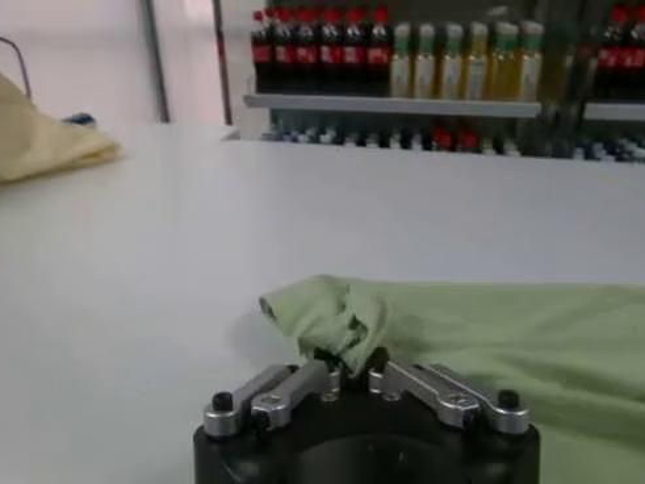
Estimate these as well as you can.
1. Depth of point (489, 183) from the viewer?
About 46.0 cm from the camera.
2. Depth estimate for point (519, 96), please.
About 124.6 cm from the camera.
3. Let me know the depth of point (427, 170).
Close to 49.5 cm.
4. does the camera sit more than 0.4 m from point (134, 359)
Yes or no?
No.
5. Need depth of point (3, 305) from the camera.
It's about 27.9 cm away.
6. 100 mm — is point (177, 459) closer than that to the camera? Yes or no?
No.
